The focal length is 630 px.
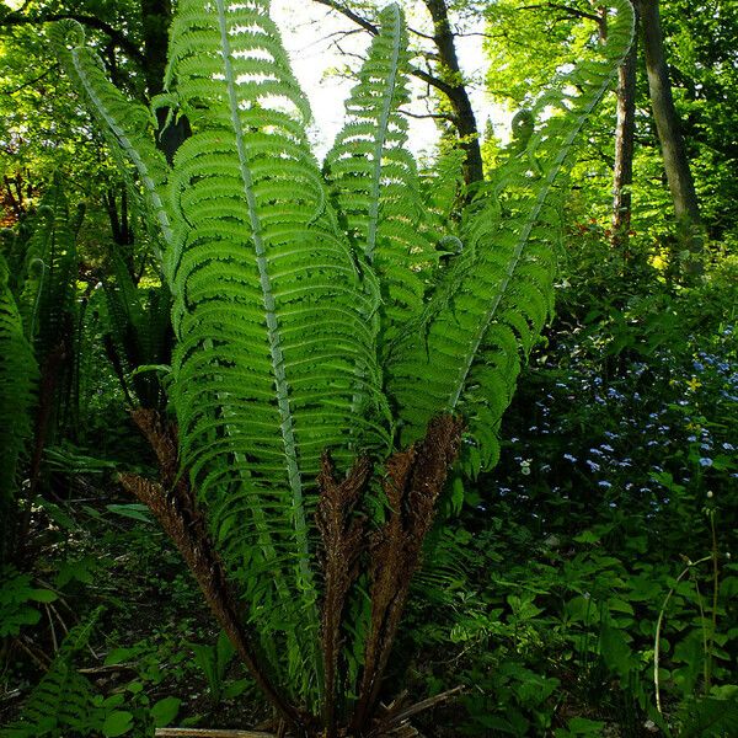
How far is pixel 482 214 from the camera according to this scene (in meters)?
1.05

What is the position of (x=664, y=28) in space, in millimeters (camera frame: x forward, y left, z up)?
(14891, -6952, 7993)

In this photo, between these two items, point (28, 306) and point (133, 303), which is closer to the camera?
point (28, 306)

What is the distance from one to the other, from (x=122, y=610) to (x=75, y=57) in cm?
137

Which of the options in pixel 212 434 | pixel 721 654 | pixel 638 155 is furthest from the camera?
pixel 638 155

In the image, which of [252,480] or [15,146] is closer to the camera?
[252,480]

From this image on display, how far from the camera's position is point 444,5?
31.7ft

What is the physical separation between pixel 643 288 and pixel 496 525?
2.41 meters

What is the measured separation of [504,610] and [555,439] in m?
1.14

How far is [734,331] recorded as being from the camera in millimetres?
3449

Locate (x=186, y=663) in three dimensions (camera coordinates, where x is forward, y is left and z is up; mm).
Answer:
(1462, 421, -680)

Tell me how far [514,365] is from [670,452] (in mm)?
2006

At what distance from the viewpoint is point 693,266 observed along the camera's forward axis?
5402mm

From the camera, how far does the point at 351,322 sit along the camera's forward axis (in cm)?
101

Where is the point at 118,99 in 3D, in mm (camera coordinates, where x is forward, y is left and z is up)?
(1021, 403, 435)

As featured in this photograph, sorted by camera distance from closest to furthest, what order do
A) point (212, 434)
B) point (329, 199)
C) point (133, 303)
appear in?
point (329, 199), point (212, 434), point (133, 303)

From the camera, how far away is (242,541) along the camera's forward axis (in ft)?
3.73

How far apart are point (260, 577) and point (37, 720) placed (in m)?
0.50

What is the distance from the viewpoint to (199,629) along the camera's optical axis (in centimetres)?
166

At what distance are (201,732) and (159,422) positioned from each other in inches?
22.3

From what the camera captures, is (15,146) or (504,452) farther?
(15,146)

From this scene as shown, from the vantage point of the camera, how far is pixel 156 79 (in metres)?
5.62

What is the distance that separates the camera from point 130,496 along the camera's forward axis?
8.25 feet
